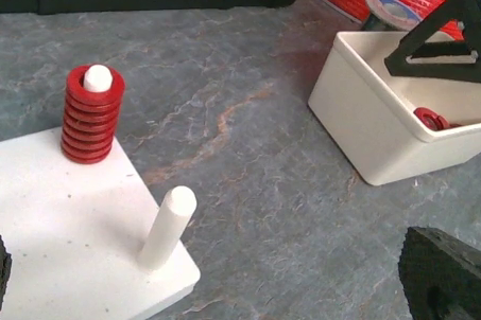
width across the large red spring seen at (91,104)	0.028 metres.
the bare white peg seen at (179,205)_width	0.013 metres.
the bare white peg seen at (179,205) depth	0.175 metres.
viewer distance to the white base plate seen at (73,221)	0.221 metres.
